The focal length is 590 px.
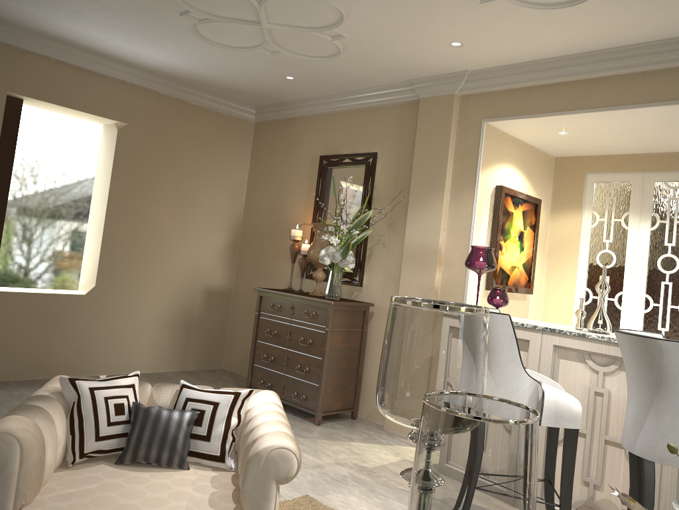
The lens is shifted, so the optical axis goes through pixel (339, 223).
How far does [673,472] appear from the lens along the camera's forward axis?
95.1 inches

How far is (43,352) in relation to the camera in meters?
4.18

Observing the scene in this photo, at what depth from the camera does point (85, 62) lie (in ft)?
14.0

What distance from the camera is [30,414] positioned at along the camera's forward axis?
5.36 feet

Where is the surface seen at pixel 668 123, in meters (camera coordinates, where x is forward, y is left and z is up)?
(3.34, -1.87, 0.57)

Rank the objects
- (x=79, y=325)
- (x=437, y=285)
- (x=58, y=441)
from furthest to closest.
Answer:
1. (x=79, y=325)
2. (x=437, y=285)
3. (x=58, y=441)

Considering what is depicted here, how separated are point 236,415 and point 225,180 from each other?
11.4ft

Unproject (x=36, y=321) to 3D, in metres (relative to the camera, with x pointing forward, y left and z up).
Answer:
(4.14, 2.13, -0.69)

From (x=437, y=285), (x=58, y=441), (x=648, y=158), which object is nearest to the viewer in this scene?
(x=58, y=441)

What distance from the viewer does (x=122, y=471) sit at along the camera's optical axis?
5.86 ft

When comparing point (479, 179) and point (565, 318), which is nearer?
point (479, 179)

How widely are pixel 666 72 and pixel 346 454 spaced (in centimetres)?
267

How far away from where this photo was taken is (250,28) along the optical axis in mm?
3481

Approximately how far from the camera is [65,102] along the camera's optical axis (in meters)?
4.23

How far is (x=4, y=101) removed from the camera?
394 cm

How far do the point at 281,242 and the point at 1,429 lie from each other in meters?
3.50

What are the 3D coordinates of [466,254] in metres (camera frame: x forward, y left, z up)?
(3.73, -0.81, -0.19)

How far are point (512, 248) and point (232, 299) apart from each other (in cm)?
258

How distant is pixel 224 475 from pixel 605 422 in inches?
68.8

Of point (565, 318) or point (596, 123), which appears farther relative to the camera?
point (565, 318)

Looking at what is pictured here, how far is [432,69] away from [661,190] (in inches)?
70.1

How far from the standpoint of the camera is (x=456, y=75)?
3.89 m

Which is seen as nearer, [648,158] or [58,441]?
[58,441]
